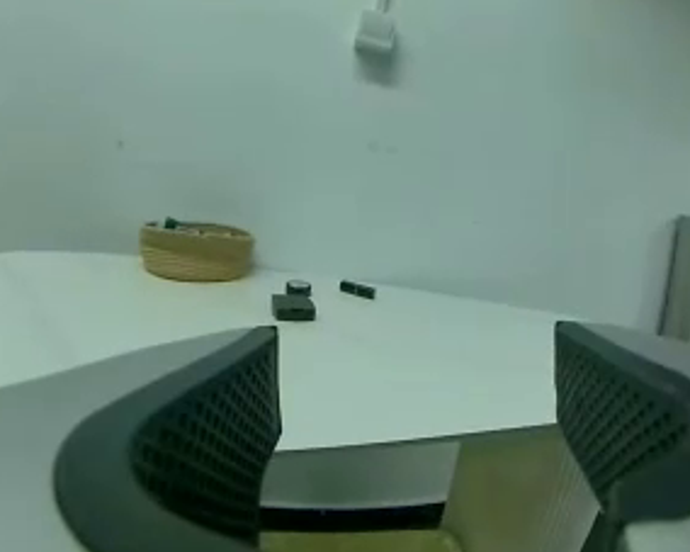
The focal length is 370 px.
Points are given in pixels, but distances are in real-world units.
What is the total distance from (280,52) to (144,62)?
31.4 cm

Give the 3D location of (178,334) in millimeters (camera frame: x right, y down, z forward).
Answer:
(-226, 86, 521)

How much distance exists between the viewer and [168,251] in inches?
27.04

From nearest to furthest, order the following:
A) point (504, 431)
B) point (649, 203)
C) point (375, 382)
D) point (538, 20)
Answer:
1. point (504, 431)
2. point (375, 382)
3. point (538, 20)
4. point (649, 203)

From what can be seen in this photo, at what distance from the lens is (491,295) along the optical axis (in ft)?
3.054

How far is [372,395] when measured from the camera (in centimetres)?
45.5

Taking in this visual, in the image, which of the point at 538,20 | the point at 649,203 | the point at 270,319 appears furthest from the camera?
the point at 649,203

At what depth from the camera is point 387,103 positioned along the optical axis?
0.775 metres

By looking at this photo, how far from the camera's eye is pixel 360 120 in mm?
782

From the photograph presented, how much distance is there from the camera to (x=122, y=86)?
2.357ft

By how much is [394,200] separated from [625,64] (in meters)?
0.876

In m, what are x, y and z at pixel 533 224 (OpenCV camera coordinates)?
(0.496, -0.115, 0.893)

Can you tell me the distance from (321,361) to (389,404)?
4.70 inches

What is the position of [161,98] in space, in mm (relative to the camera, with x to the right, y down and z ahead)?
(-424, -359, 734)

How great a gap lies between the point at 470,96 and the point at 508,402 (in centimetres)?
69.7

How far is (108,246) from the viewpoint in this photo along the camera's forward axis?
0.814 meters

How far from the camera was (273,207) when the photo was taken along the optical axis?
0.821 m

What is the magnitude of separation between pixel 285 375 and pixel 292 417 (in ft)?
0.259

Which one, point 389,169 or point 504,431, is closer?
point 504,431

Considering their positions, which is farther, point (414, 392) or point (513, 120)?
point (513, 120)

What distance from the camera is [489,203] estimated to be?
86.5 cm

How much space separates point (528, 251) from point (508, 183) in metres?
0.197

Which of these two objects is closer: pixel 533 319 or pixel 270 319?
pixel 270 319
